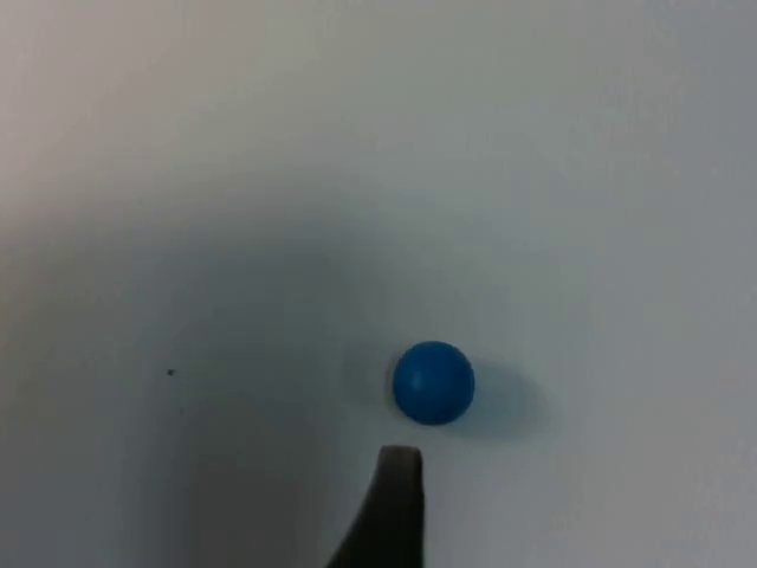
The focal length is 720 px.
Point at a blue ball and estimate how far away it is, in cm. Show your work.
Pixel: (434, 383)
Edges: (433, 341), (433, 424)
Size in the image = 424 - 341 = 83 px
True size ≈ 4.2 cm
Distance = focal length * true size / size in the image = 720 * 4.2 / 83 = 36.4 cm
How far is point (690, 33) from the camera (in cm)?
49.3
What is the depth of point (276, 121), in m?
0.45
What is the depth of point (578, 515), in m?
0.38
